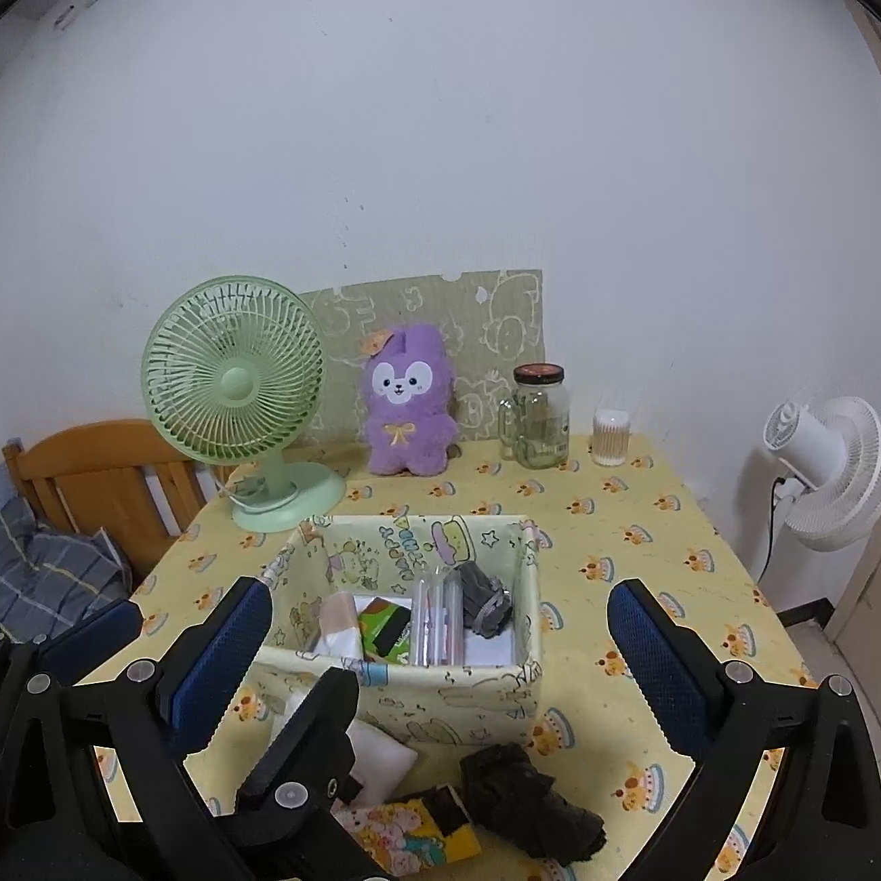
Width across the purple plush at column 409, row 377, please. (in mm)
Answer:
It measures about 123 millimeters.
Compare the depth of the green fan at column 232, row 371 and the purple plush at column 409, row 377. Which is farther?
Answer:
It would be the purple plush.
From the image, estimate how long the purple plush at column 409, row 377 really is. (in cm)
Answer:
Somewhere around 21.9 centimeters.
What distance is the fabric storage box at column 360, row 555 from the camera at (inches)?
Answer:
That's 14.0 inches.
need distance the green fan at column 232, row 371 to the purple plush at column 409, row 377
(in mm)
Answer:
It's about 267 millimeters.
